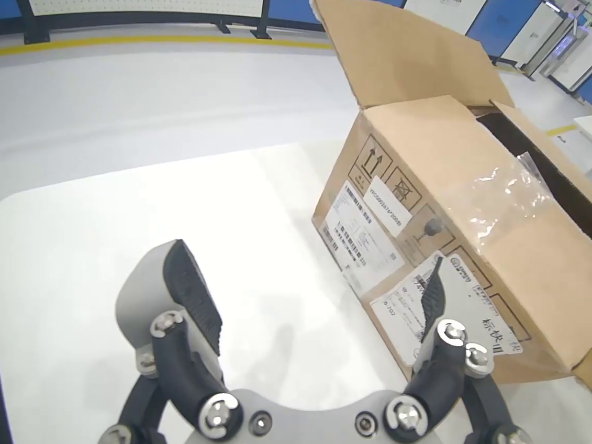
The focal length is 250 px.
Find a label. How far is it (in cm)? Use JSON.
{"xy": [378, 196], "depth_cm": 21.8}
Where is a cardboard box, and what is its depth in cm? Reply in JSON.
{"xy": [427, 177], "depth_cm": 18.1}
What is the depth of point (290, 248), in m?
0.310
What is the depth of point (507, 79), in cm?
350.6
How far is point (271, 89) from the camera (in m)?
1.675
